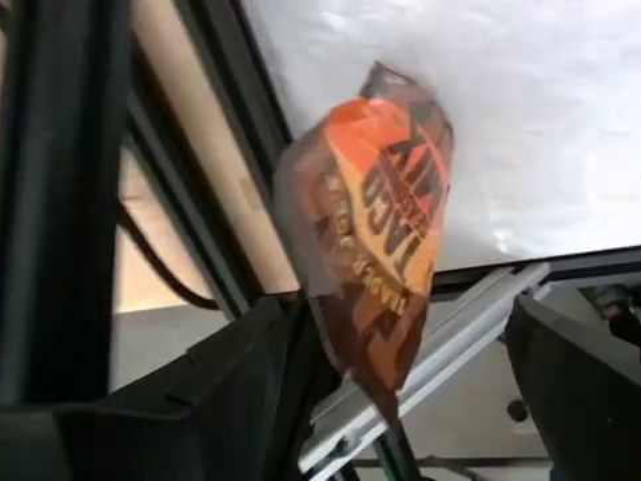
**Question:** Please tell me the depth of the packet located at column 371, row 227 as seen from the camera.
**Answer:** That's 12.9 cm.

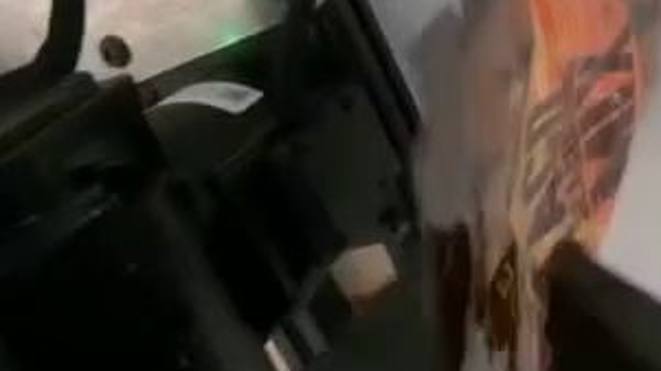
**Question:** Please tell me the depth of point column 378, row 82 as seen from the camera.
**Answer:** That's 20.0 cm.

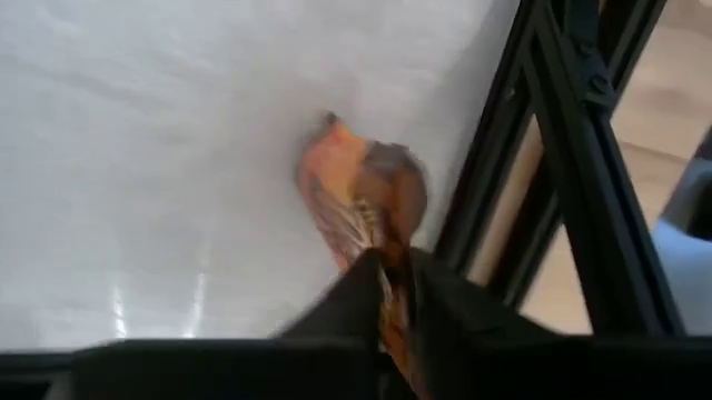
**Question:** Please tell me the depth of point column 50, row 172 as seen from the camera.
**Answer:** That's 16.5 cm.

